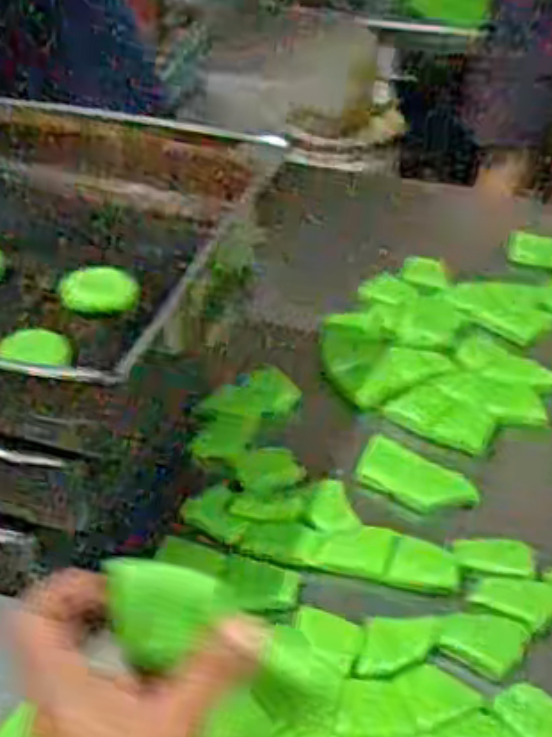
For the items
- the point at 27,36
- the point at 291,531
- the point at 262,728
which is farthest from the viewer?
the point at 27,36

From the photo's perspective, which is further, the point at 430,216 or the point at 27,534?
the point at 430,216

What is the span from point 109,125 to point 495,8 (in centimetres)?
150.4

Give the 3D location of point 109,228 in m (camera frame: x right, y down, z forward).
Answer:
(-0.147, -0.120, 0.903)

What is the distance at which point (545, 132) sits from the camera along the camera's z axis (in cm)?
231.6

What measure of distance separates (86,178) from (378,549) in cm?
40.0

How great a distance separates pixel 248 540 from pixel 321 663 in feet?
0.43

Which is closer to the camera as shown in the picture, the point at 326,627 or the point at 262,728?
the point at 262,728

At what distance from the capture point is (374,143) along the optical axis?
249.6cm

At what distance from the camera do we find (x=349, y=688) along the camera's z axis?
2.170 feet

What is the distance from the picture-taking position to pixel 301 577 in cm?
75.2

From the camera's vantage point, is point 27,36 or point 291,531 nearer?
point 291,531

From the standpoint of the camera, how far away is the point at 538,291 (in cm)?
111.7

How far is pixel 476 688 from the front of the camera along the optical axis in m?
0.67

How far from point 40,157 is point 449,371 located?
0.41m

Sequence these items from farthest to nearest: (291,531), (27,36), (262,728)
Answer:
1. (27,36)
2. (291,531)
3. (262,728)

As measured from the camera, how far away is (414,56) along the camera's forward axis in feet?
7.97

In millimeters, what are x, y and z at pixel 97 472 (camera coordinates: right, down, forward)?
(-144, 84, 809)

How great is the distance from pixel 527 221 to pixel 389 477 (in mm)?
1687

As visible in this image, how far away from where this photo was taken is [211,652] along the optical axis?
0.37m

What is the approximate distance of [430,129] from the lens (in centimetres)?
245.0

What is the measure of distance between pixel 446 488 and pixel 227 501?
6.94 inches

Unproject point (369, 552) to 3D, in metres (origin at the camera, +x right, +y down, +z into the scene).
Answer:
(0.070, 0.140, 0.772)
